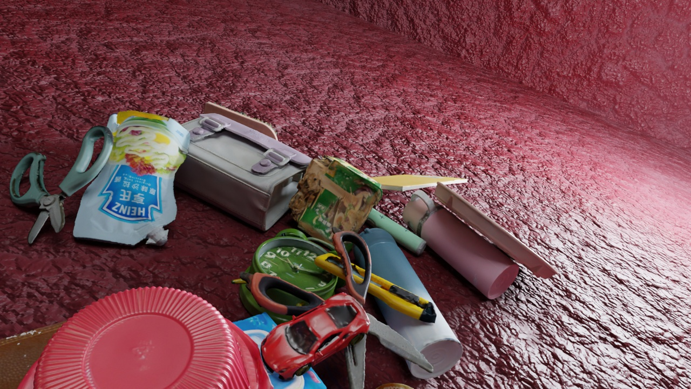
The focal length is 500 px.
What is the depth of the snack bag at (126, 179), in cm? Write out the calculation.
Edge pixels: (144, 112), (120, 244)
Actual span across the view ≈ 17.3 cm
Apparent span = √((144 - 120)² + (244 - 112)²) = 134 px
Depth = focal length · actual span / apparent span = 500 · 17.3 / 134 = 64.6 cm
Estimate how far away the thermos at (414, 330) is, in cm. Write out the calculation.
Edge pixels: (370, 228), (442, 374)
Actual span across the view ≈ 20.6 cm
Apparent span = √((442 - 370)² + (374 - 228)²) = 163 px
Depth = focal length · actual span / apparent span = 500 · 20.6 / 163 = 63.2 cm
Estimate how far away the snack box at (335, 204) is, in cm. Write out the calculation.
Edge pixels: (355, 167), (311, 236)
Actual span across the view ≈ 12.3 cm
Apparent span = √((355 - 311)² + (236 - 167)²) = 82 px
Depth = focal length · actual span / apparent span = 500 · 12.3 / 82 = 75.0 cm
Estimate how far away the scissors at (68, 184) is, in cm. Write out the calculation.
Edge pixels: (9, 187), (113, 143)
Actual span across the view ≈ 13.8 cm
Apparent span = √((113 - 9)² + (187 - 143)²) = 113 px
Depth = focal length · actual span / apparent span = 500 · 13.8 / 113 = 61.1 cm
